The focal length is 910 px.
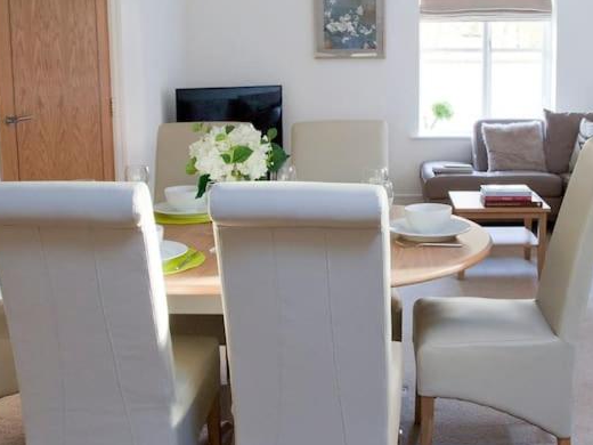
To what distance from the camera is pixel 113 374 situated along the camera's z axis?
2261mm

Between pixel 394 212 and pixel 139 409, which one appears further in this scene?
pixel 394 212

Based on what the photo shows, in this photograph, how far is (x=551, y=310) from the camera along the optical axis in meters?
2.83

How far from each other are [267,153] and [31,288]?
43.1 inches

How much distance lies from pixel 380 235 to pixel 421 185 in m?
5.39

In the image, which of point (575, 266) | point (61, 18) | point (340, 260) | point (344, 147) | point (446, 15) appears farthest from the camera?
point (446, 15)

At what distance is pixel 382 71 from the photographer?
7.35 meters

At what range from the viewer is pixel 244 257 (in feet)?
6.80

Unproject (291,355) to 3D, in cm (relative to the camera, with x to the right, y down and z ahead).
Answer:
(-1, 31, 217)

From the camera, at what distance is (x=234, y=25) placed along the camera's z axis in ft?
24.0

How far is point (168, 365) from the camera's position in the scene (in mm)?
2262

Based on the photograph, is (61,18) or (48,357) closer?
(48,357)

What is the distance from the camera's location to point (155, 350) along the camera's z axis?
2.21 m

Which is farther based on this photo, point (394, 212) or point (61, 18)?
point (61, 18)

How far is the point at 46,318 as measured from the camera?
2211 mm

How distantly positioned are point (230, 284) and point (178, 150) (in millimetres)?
2122

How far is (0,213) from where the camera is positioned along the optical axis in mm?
2054

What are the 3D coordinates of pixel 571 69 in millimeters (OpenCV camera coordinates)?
(2242, -1248, 7269)

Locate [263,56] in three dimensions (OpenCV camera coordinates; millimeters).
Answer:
(-260, -1339, 7369)

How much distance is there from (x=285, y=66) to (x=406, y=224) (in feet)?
15.0

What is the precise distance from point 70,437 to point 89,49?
365cm

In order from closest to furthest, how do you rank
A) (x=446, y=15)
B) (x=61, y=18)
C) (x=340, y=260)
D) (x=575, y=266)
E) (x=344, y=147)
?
(x=340, y=260) < (x=575, y=266) < (x=344, y=147) < (x=61, y=18) < (x=446, y=15)

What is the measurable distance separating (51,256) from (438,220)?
4.27 feet
